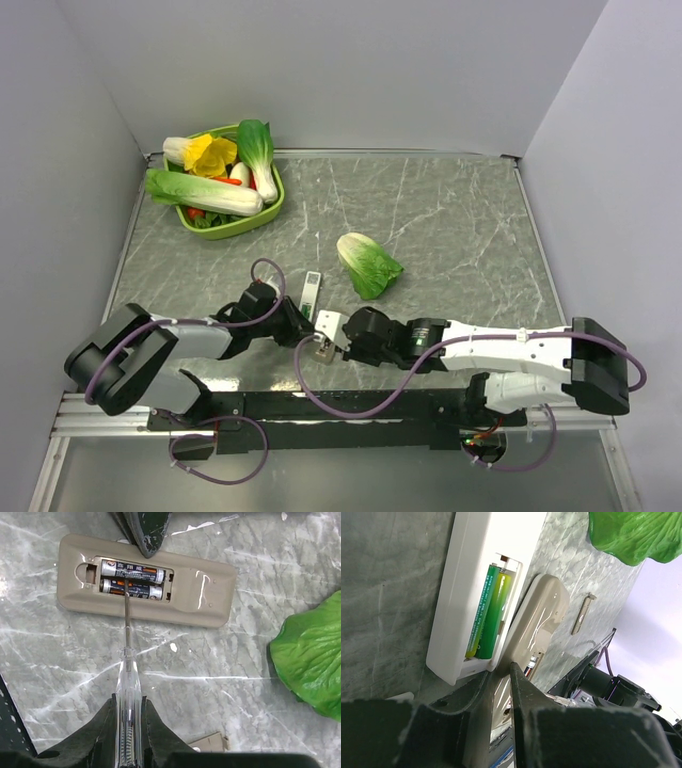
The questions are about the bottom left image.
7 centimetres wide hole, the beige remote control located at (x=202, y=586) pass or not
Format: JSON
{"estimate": true}
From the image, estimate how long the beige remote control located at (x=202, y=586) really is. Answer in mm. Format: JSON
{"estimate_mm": 128}
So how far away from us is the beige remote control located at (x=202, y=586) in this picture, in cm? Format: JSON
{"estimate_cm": 19}
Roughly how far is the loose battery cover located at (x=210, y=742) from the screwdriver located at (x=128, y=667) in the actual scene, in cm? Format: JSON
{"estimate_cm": 14}
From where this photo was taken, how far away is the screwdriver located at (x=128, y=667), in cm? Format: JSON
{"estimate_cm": 15}
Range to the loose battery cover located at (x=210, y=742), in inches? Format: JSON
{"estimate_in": 10}
